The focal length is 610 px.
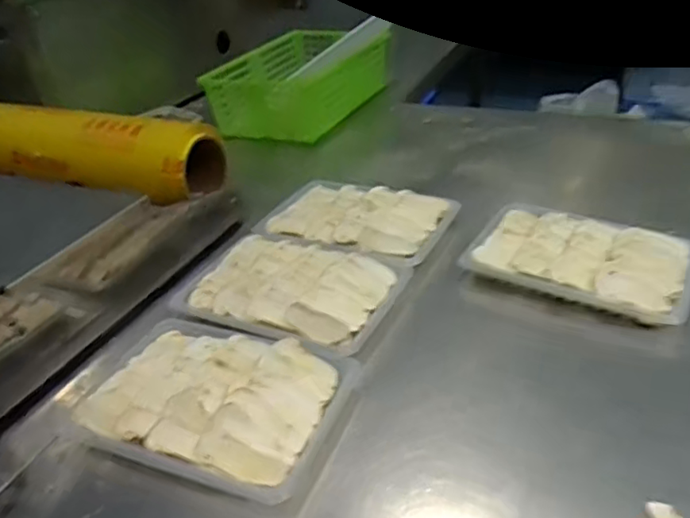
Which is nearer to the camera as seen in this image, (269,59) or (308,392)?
(308,392)

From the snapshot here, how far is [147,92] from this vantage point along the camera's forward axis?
117.5 cm

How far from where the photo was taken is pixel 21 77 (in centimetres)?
95.0

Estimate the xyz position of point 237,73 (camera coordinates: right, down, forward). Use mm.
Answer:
(-192, -329, 1088)

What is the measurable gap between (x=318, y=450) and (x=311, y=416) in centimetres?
2.8

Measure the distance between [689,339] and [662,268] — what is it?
6.9 cm

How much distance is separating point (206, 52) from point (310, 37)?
22.1cm

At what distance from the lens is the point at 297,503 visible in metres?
0.430

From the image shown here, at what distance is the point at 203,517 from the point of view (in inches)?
16.57

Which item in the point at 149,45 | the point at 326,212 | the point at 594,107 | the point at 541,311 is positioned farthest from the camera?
the point at 594,107

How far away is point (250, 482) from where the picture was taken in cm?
43.2

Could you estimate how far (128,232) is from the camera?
0.696 metres

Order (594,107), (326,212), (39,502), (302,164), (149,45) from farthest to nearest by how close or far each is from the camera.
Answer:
(594,107) → (149,45) → (302,164) → (326,212) → (39,502)

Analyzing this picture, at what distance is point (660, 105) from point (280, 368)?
2608 mm

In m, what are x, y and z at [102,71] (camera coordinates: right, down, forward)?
(-0.421, -0.325, 1.064)

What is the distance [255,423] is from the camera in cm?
45.7

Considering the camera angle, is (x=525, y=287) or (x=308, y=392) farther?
(x=525, y=287)

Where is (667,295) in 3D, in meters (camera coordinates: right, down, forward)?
(0.292, 0.033, 0.555)

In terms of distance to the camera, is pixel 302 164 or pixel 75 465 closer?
pixel 75 465

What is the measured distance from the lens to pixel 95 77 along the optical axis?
105.4 centimetres

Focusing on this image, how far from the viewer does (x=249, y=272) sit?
2.052ft

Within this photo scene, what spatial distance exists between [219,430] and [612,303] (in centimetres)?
37.1

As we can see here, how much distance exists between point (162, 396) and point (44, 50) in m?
0.688
